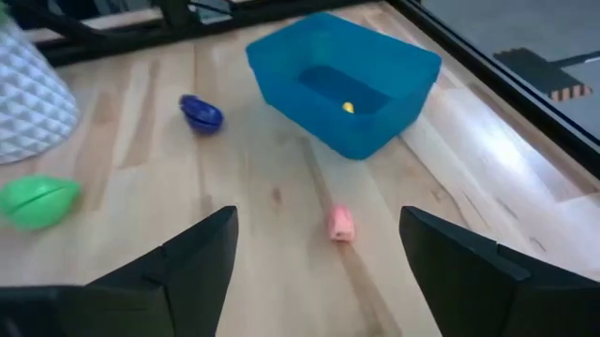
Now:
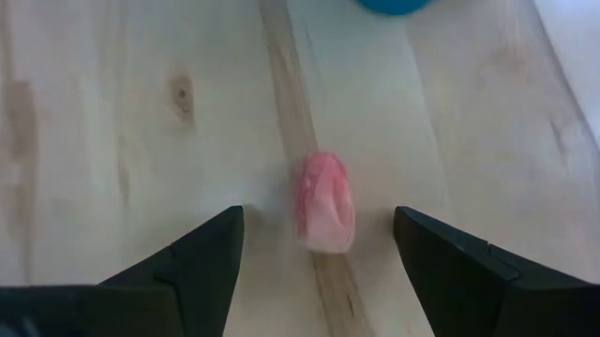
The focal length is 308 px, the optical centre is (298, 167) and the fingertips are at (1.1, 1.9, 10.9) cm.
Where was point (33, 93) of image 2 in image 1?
[212, 198]
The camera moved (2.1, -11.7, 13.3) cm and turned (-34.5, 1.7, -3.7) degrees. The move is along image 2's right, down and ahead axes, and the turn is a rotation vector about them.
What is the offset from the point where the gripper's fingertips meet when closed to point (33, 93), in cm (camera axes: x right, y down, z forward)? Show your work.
In image 1: (212, 198)
Lens distortion: small
Without the rotation = (212, 198) rotated by (34.5, -1.7, 3.7) degrees = (193, -10)
Parallax in x = 193 - 33 = 160 px
Pixels from centre = 193 - 298 = -105 px
Depth = (focal length * move right - pixels from centre * move ahead) / parallax = (308 * 2.1 - (-105) * 13.3) / 160 = (646.8 - (-1396.5)) / 160 = 2043.3 / 160 = 12.8 cm
Right of the camera: about -11.2 cm
Down from the camera: about -3.1 cm
From the fingertips = (right, down, depth) - fingertips = (-11.2, -3.1, 12.8) - (1.1, 1.9, 10.9) = (-12.3, -5.0, 1.9) cm
Would closing now pinch that exact spot? no
